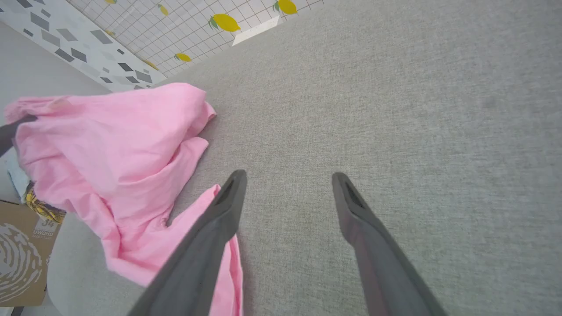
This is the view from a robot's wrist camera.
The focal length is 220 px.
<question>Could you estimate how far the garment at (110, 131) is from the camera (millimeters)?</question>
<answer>217</answer>
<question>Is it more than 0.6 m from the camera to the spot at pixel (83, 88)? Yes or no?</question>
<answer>Yes</answer>
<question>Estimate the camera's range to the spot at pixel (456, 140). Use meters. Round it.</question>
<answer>0.13</answer>
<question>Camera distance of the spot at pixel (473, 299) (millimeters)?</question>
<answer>101</answer>
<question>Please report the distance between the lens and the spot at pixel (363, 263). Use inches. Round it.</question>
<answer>3</answer>
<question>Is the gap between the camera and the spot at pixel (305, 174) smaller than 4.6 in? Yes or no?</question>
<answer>No</answer>
